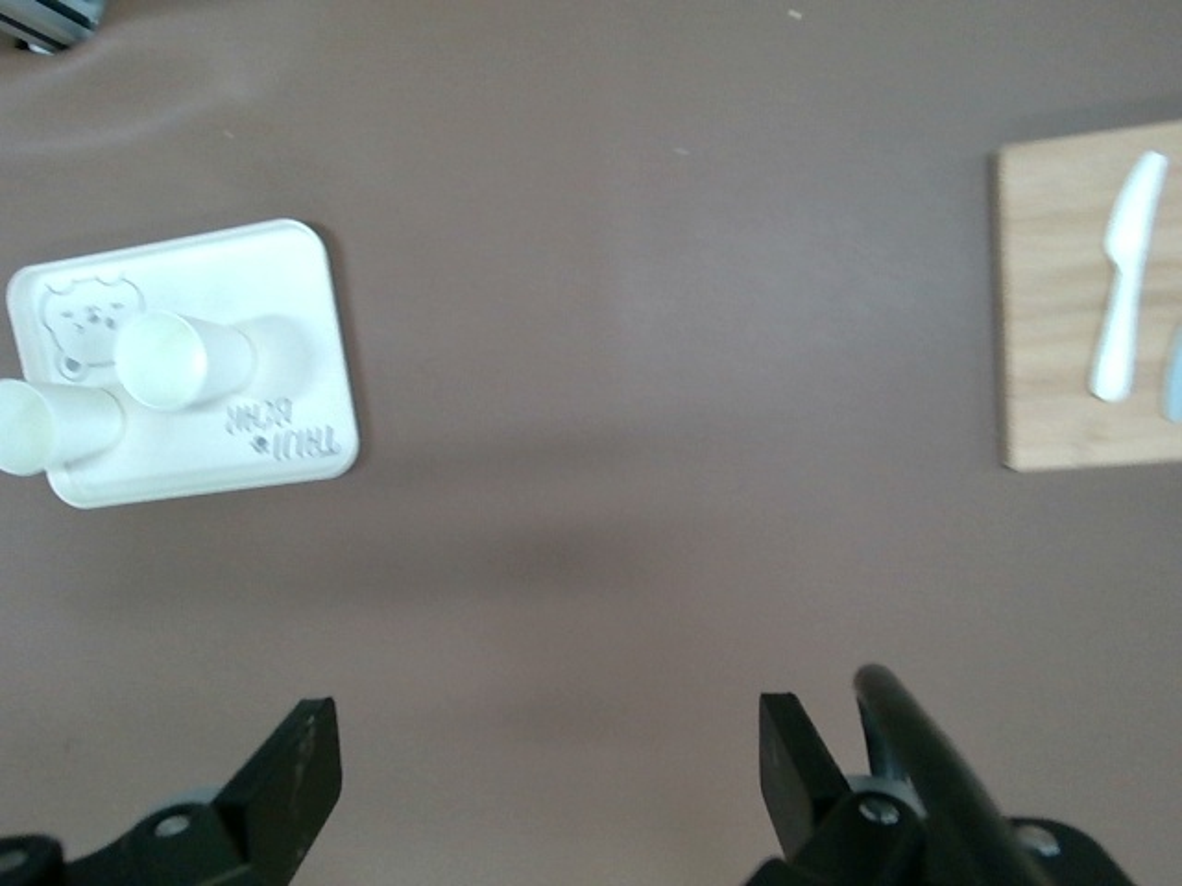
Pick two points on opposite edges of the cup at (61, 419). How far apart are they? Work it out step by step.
Physical size ≈ 6.7 cm
Opposite edges: (61, 384), (61, 464)
Apparent size = 464 − 384 = 80 px
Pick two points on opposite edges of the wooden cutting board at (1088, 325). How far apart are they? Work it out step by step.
Physical size ≈ 24.0 cm
Opposite edges: (1088, 135), (1088, 466)
Apparent size = 466 − 135 = 331 px
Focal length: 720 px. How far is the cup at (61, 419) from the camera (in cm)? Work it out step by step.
Depth = focal length × physical size / apparent size = 720 × 6.7 / 80 = 60.3 cm
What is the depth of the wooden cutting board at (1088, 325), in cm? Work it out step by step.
Depth = focal length × physical size / apparent size = 720 × 24.0 / 331 = 52.2 cm
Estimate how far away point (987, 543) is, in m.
0.56
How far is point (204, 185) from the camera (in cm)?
61.2
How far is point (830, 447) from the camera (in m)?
0.57
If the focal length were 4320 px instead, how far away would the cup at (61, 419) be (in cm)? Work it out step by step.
Depth = focal length × physical size / apparent size = 4320 × 6.7 / 80 = 361.8 cm
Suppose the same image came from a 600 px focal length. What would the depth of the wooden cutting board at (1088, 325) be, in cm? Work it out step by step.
Depth = focal length × physical size / apparent size = 600 × 24.0 / 331 = 43.5 cm
